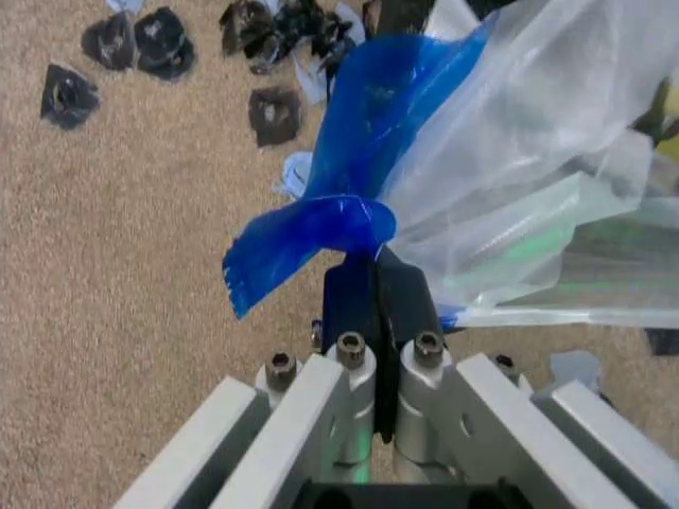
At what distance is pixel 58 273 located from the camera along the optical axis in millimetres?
329

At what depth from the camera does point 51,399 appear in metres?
0.303

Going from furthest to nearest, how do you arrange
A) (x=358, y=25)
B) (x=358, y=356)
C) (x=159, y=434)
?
(x=358, y=25), (x=159, y=434), (x=358, y=356)

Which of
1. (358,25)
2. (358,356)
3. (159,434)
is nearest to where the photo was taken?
(358,356)

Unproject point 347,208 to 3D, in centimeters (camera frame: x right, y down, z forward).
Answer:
(0.3, -1.3, 12.5)

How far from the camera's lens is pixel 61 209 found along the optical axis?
1.128ft

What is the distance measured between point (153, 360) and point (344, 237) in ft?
0.908

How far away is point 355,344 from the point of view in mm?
93

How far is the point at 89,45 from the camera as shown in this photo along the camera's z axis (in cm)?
39.2

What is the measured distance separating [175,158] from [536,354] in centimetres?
43.3

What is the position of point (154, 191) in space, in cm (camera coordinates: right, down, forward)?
(-19.5, -5.1, 36.5)

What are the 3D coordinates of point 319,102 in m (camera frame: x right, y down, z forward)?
(-0.022, -0.139, 0.418)

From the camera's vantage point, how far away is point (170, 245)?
0.354 metres

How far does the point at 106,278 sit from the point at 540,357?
1.517 ft

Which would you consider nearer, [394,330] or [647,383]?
[394,330]

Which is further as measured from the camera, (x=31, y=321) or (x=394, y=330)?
(x=31, y=321)

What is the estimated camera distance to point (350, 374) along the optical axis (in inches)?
3.51

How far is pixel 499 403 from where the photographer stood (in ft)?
0.227

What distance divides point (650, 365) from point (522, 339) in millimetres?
180

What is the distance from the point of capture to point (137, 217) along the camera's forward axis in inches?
13.96

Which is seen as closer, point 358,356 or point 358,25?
point 358,356

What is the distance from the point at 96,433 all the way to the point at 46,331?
87mm

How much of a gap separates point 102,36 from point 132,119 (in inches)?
3.60
